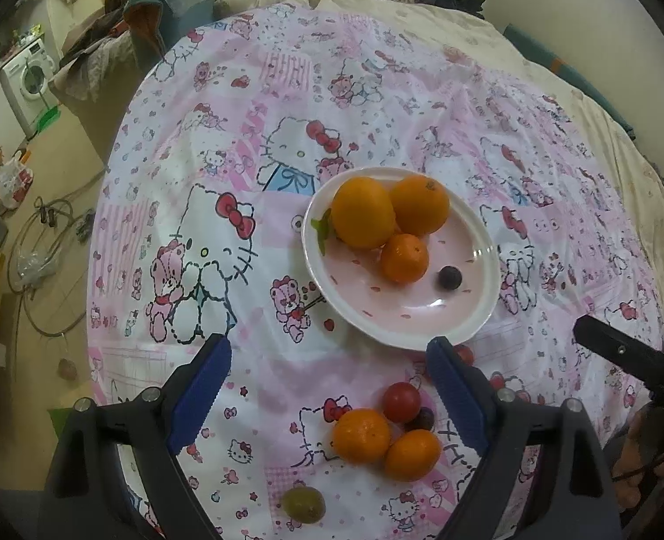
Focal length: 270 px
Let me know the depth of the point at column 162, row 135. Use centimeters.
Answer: around 25.9 cm
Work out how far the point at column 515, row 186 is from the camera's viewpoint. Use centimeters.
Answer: around 32.6 cm
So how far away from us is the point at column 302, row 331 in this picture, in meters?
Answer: around 0.202 m
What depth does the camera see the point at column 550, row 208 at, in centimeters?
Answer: around 30.9 cm
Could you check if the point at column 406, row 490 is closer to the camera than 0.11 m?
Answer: no
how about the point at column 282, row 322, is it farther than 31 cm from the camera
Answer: no
